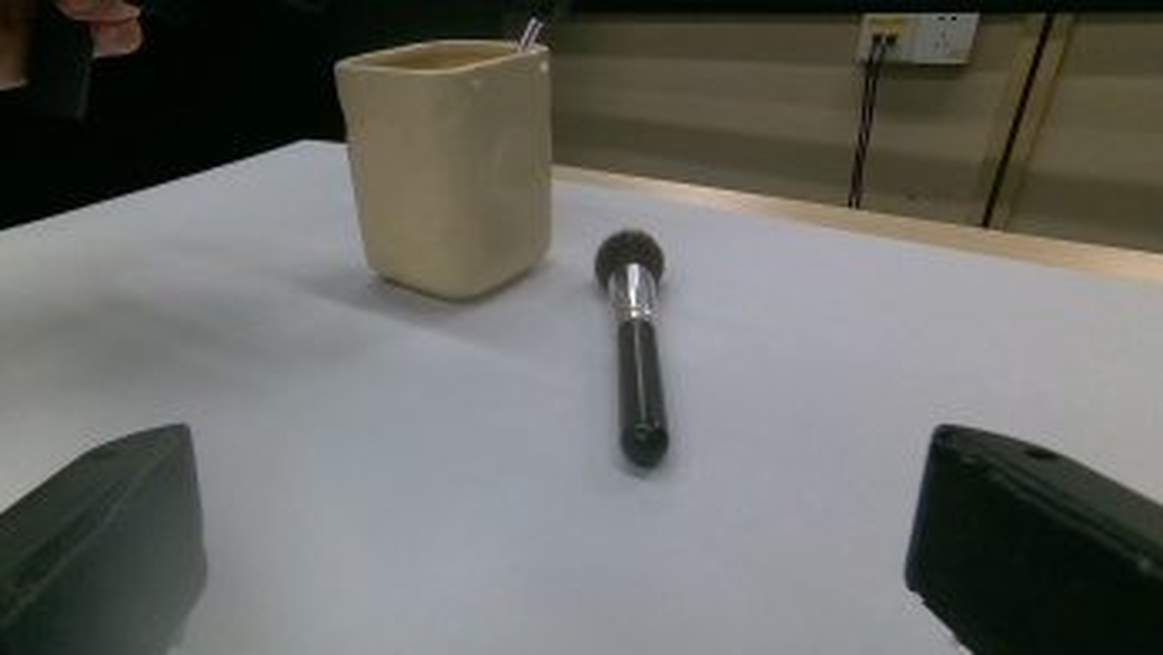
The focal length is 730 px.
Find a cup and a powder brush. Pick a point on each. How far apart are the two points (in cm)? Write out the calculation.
Cup: pixel (449, 168), depth ≈ 32.0 cm
Powder brush: pixel (636, 359), depth ≈ 27.3 cm
Offset across the image ≈ 11.3 cm
Depth offset = 32.0 - 27.3 = 4.7 cm
Straight-line distance = √(offset across the image² + depth offset²) = √(11.3² + 4.7²) = 12.2 cm
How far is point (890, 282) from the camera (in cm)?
34.8
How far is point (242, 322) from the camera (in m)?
0.36
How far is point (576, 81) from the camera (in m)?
1.63
